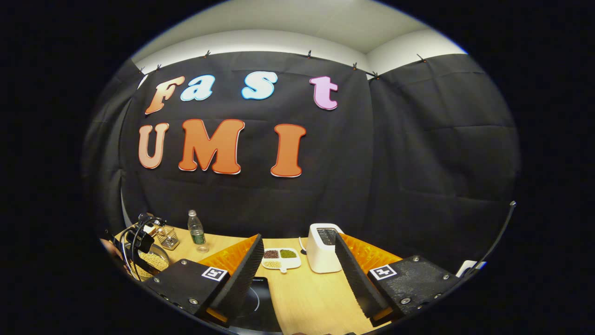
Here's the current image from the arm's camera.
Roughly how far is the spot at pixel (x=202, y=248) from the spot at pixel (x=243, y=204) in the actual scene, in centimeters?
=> about 32.7 cm
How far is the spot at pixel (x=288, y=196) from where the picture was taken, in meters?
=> about 0.747 m
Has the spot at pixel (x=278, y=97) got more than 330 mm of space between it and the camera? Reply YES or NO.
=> YES
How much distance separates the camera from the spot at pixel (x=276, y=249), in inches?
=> about 21.4 in
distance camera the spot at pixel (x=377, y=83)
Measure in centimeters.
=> about 85.4 cm
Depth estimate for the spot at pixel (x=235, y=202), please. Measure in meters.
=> about 0.675 m
